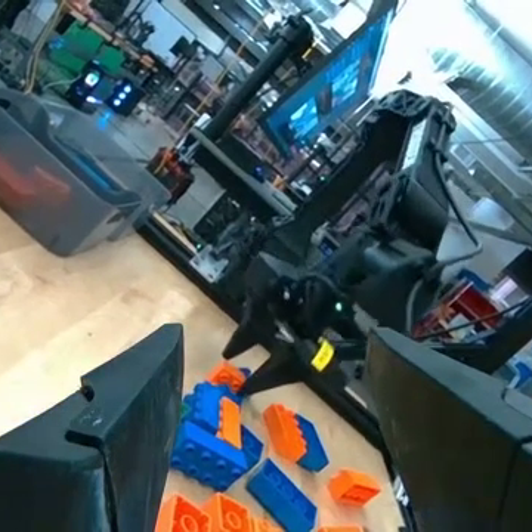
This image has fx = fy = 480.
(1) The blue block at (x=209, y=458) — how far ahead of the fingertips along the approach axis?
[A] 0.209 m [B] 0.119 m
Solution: [A]
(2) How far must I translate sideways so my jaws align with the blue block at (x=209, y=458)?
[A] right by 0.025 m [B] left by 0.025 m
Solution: [B]
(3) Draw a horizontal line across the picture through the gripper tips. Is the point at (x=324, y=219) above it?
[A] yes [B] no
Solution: [A]
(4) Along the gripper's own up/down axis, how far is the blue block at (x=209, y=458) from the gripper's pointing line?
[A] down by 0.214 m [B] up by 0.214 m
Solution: [A]
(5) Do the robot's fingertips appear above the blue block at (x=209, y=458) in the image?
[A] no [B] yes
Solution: [B]
